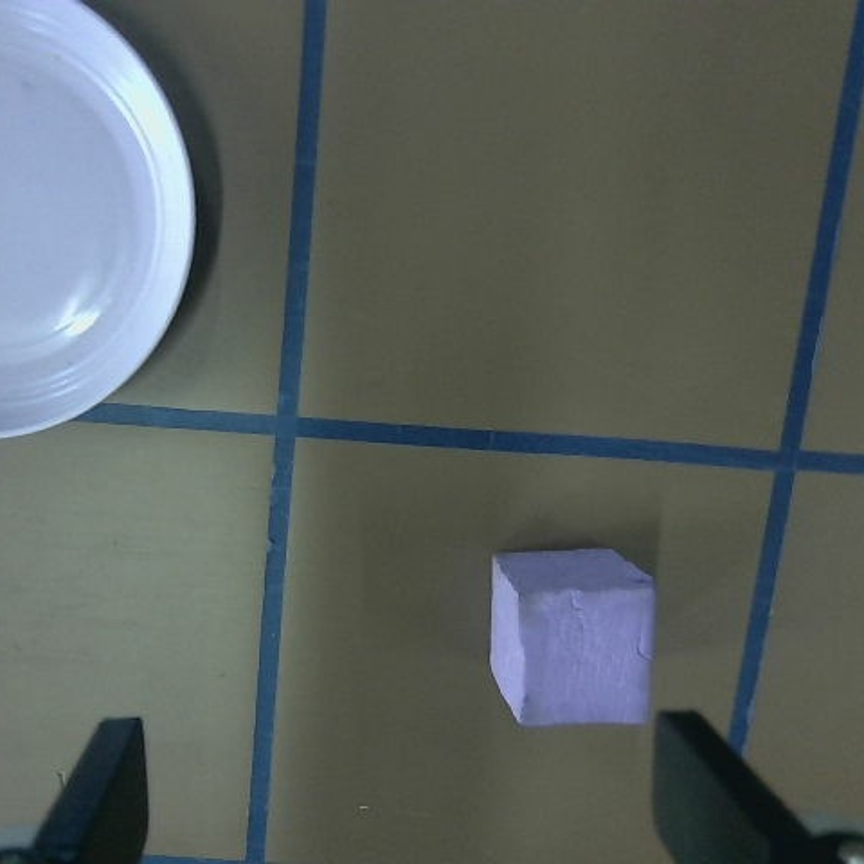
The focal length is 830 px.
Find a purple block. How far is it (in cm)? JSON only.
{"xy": [573, 612], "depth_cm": 34.8}
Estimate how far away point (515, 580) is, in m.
0.364
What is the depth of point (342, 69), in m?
0.368
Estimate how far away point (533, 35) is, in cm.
36.5
